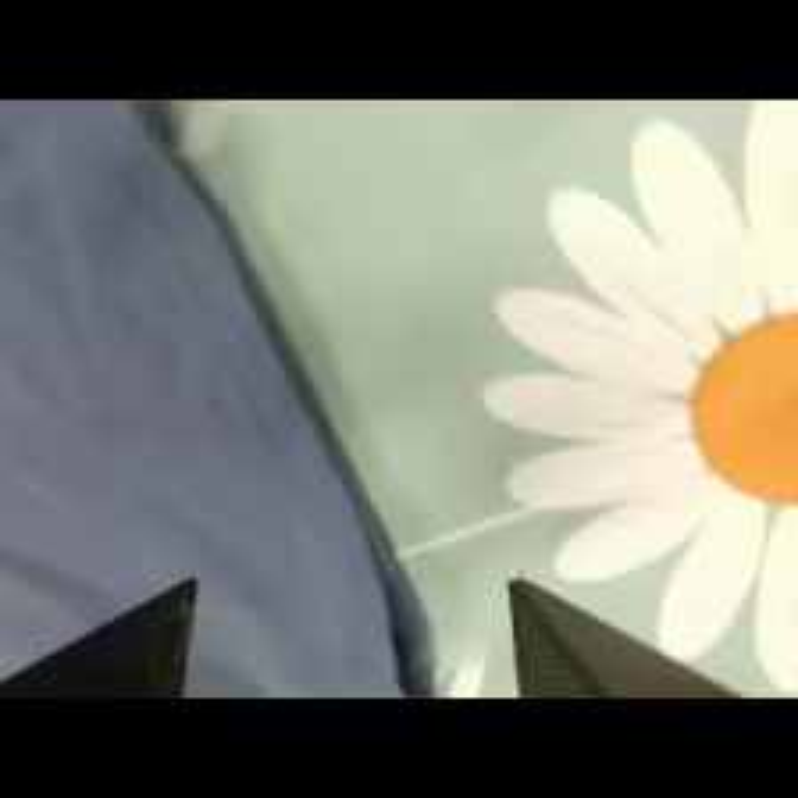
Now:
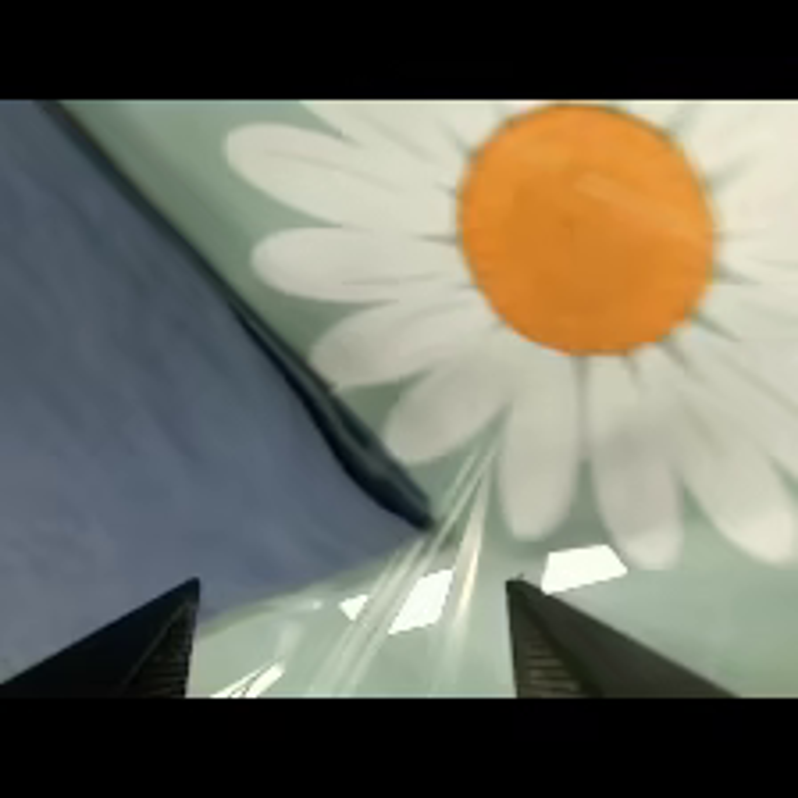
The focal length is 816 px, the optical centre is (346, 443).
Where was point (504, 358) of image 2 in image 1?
[699, 500]
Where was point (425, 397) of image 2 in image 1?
[617, 524]
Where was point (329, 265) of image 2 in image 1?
[562, 405]
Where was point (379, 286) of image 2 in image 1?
[603, 428]
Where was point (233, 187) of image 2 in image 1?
[494, 333]
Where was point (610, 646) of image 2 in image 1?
on the gripper
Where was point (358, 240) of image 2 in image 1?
[595, 389]
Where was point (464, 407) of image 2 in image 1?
[651, 538]
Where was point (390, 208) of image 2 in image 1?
[631, 369]
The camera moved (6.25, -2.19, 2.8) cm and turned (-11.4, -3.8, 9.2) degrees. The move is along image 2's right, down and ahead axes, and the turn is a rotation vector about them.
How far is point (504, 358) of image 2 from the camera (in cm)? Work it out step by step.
Same point in image 1: (699, 500)
Lens distortion: small
Without the rotation = (699, 500) rotated by (11.4, 3.8, -9.2) degrees = (762, 272)
Disparity in x = 762 - 504 = 258 px
Pixels from centre = 762 - 346 = 416 px
Depth = (focal length * move right - pixels from centre * move ahead) / disparity = (816 * 6.25 - 416 * 2.8) / 258 = (5100 - 1164.8) / 258 = 3935.2 / 258 = 15.3 cm
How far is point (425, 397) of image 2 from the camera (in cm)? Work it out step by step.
Same point in image 1: (617, 524)
Lens distortion: small
Without the rotation = (617, 524) rotated by (11.4, 3.8, -9.2) degrees = (677, 311)
Disparity in x = 677 - 425 = 252 px
Pixels from centre = 677 - 346 = 331 px
Depth = (focal length * move right - pixels from centre * move ahead) / disparity = (816 * 6.25 - 331 * 2.8) / 252 = (5100 - 926.8) / 252 = 4173.2 / 252 = 16.6 cm
